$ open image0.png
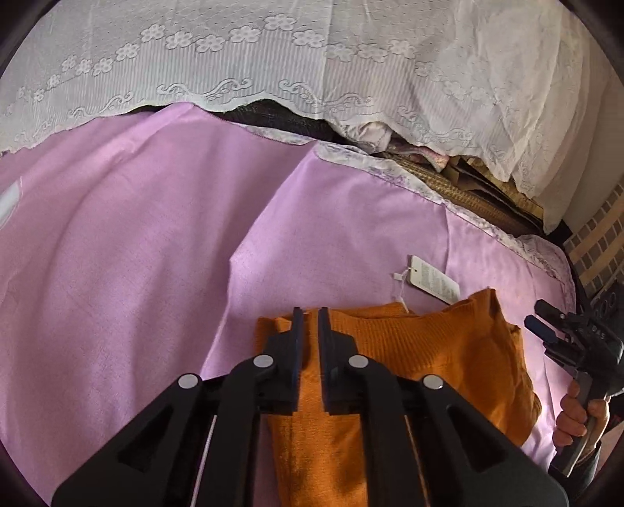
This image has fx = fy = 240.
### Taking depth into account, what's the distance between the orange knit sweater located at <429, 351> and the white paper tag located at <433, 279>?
Approximately 13.5 centimeters

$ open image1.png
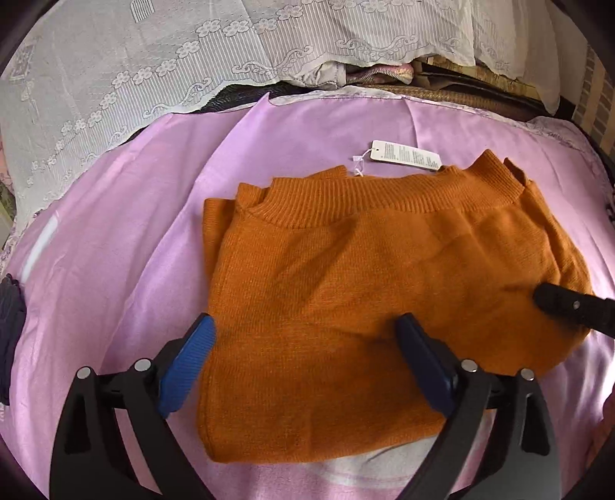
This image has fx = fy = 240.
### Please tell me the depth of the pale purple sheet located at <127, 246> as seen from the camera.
Approximately 18.8 centimeters

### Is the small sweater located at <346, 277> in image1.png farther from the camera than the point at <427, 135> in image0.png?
No

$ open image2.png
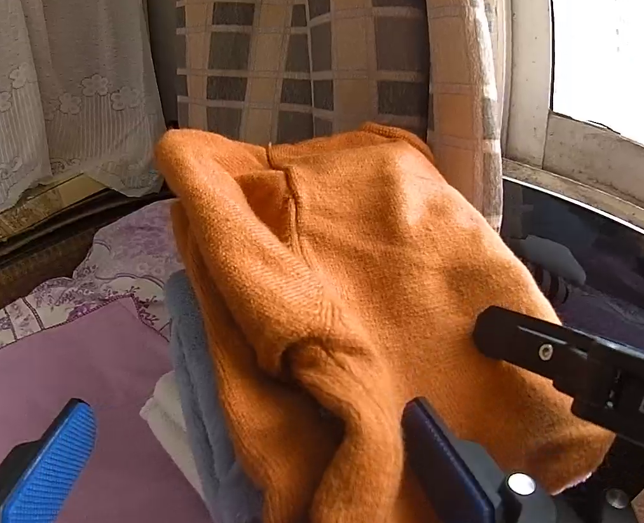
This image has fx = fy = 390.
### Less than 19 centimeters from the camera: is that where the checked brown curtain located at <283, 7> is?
No

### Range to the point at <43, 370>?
Approximately 28.2 centimeters

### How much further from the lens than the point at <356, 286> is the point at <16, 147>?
Approximately 23.6 centimeters

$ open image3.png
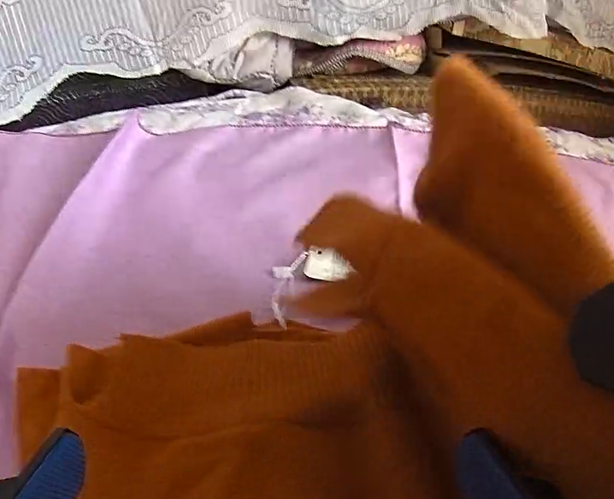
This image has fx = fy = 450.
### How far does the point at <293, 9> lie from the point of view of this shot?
Approximately 44.0 centimeters

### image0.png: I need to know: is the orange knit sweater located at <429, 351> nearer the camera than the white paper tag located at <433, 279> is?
Yes

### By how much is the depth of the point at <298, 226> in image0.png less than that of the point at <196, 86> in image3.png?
25.3 centimeters

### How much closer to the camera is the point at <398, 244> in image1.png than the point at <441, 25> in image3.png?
34.7 centimeters

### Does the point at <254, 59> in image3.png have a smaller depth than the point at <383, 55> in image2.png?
No

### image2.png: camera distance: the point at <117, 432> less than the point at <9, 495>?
No

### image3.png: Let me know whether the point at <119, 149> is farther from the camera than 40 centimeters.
No

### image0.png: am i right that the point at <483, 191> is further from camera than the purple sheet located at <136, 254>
Yes

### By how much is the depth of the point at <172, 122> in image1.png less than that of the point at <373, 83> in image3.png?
13.7 centimeters

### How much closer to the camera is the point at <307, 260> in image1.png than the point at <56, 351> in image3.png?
9.1 centimeters

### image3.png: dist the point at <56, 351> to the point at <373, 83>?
Approximately 43.1 centimeters

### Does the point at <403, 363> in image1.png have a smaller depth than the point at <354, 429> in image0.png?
Yes

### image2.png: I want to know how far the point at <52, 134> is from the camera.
Approximately 43.5 centimeters

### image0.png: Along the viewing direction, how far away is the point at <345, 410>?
Approximately 6.8 centimeters

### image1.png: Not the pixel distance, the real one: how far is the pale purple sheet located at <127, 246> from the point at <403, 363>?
Approximately 24.9 centimeters

